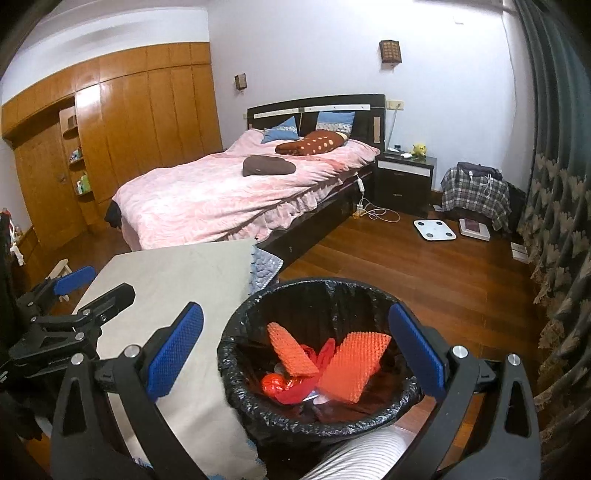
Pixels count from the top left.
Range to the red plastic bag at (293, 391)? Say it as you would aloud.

Thirty-four centimetres.

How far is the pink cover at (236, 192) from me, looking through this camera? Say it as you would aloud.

One hundred three centimetres.

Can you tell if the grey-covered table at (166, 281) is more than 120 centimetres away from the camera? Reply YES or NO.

NO.

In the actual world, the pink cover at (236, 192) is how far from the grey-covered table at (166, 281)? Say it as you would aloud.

Sixty-one centimetres.

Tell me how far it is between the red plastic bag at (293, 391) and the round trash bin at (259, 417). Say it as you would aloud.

Fifteen centimetres.

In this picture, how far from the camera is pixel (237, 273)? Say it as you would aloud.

Fifty-three centimetres.

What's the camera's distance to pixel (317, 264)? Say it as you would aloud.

One hundred thirty-one centimetres.

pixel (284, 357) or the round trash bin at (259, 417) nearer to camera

The round trash bin at (259, 417).

